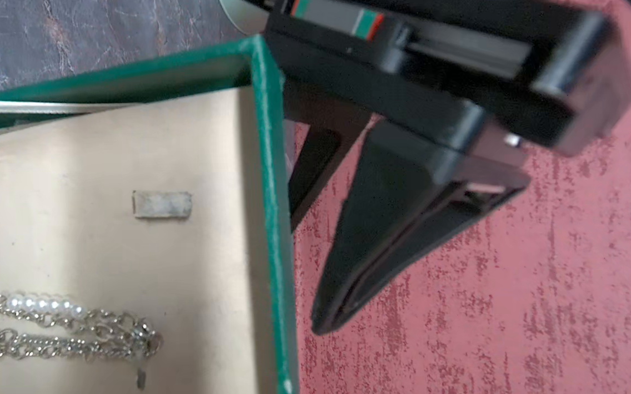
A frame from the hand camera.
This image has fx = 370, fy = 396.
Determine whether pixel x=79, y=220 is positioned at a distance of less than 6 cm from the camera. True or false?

false

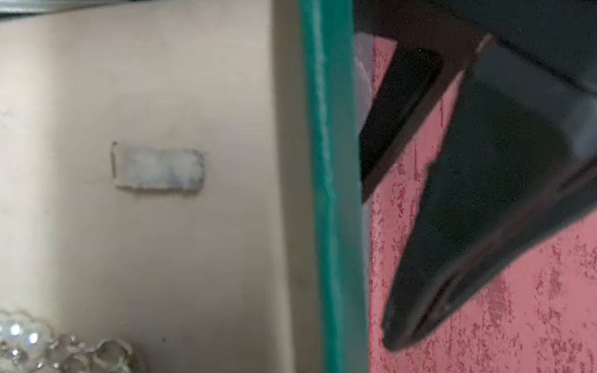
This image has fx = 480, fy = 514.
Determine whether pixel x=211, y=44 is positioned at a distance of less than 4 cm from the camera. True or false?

false

